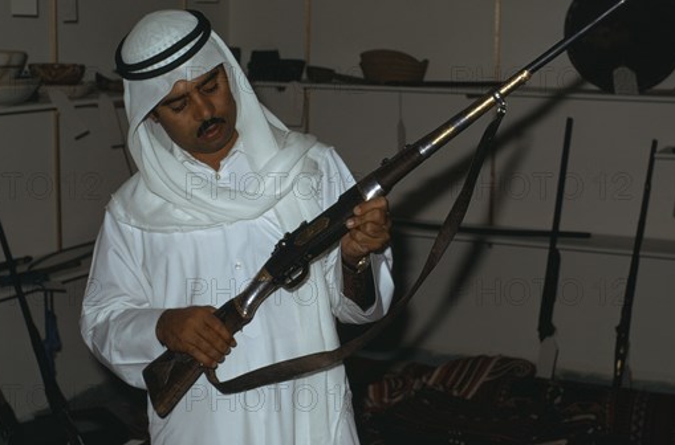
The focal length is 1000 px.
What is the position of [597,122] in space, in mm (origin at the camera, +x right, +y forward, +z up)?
(1065, 4113, 410)

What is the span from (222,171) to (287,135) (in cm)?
14

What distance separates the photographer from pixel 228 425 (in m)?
1.80

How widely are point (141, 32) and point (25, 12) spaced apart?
1.94 meters

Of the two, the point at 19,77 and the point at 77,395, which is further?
the point at 77,395

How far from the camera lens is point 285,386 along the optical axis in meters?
1.79

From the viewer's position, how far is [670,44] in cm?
397

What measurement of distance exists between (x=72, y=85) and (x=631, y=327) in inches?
95.3

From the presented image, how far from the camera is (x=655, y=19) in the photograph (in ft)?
13.0

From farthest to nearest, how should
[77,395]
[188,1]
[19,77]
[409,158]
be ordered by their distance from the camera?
[188,1]
[77,395]
[19,77]
[409,158]

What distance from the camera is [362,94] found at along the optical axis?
4.45 metres

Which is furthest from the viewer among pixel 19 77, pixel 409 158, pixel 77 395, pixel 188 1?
pixel 188 1

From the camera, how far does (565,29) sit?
411cm

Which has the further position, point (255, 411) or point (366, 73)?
point (366, 73)

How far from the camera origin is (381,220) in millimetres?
1635

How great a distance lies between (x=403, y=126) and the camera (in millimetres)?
4389

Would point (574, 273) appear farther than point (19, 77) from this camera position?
Yes

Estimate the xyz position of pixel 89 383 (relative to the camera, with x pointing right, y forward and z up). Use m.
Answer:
(-0.97, 3.87, -0.63)

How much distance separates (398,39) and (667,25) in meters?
1.15

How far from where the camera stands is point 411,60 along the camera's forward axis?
4.26 m

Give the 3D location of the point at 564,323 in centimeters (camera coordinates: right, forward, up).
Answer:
(96, 424, -43)

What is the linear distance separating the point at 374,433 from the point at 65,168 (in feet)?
4.90

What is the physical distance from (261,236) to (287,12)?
305cm
